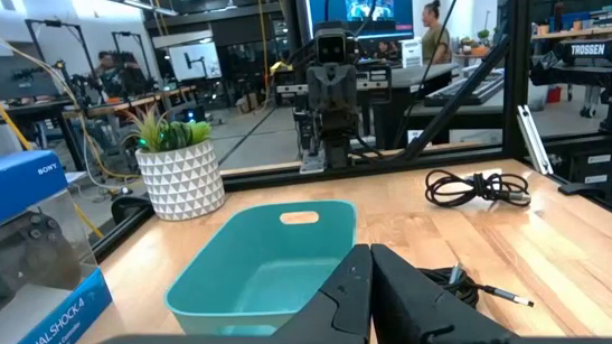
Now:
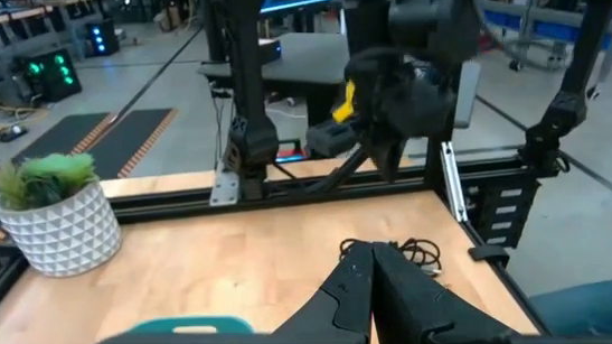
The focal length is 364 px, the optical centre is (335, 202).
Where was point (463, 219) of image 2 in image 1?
[549, 172]
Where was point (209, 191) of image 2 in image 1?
[298, 167]
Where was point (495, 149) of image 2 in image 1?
hidden
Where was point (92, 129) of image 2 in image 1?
hidden
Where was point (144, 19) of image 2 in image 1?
[228, 105]
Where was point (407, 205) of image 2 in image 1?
[488, 168]
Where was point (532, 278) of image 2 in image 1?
out of view
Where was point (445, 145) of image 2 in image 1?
[522, 108]
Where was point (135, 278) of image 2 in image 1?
hidden
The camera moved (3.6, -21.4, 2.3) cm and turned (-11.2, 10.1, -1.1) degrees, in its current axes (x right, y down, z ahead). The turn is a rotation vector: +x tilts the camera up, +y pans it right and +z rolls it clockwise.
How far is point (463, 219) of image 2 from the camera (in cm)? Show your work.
In image 1: (549, 172)
Lens distortion: small
Without the rotation = (549, 172) rotated by (11.2, -10.1, 1.1) degrees = (476, 107)
Disparity in y = 107 - 219 = -112 px
Pixels from centre = 107 - 202 = -95 px
Depth = (focal length × move down - pixels from centre × move ahead) / disparity = (364 × (-21.4) - (-95) × 2.3) / (-112) = (-7789.6 - (-218.5)) / (-112) = -7571.1 / (-112) = 67.6 cm
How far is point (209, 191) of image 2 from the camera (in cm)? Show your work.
In image 1: (298, 167)
Lens distortion: small
Without the rotation = (298, 167) rotated by (11.2, -10.1, 1.1) degrees = (230, 89)
Disparity in y = 89 - 191 = -102 px
Pixels from centre = 89 - 202 = -113 px
Depth = (focal length × move down - pixels from centre × move ahead) / disparity = (364 × (-21.4) - (-113) × 2.3) / (-102) = (-7789.6 - (-259.9)) / (-102) = -7529.7 / (-102) = 73.8 cm
